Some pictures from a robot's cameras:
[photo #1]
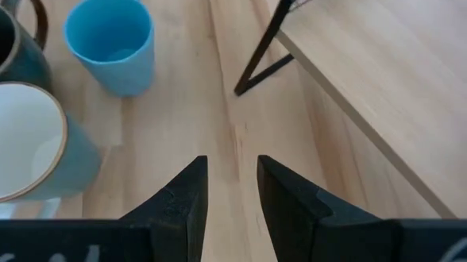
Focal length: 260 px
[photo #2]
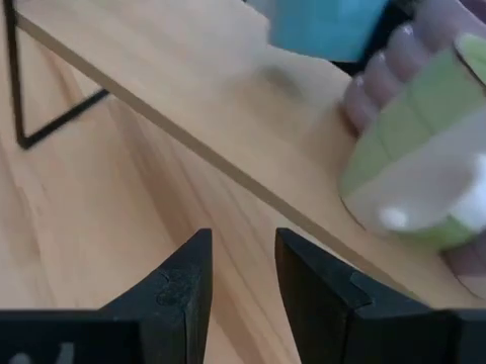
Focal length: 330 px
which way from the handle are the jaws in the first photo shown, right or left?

Right.

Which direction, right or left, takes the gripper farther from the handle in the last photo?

Left.

